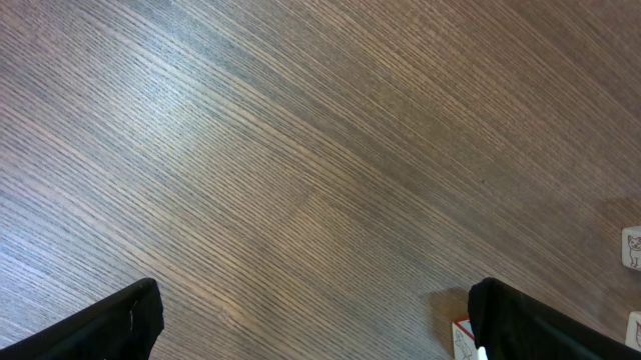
Taking depth into account, the spot at pixel (60, 233) and the spot at pixel (345, 162) are 172mm apart.
In the comparison between the spot at pixel (613, 248) and the spot at pixel (30, 329), the closer to the camera is the spot at pixel (30, 329).
The z-distance from the camera to the spot at pixel (607, 28) is 227mm.
From the lens, the spot at pixel (166, 145) is about 190mm away.
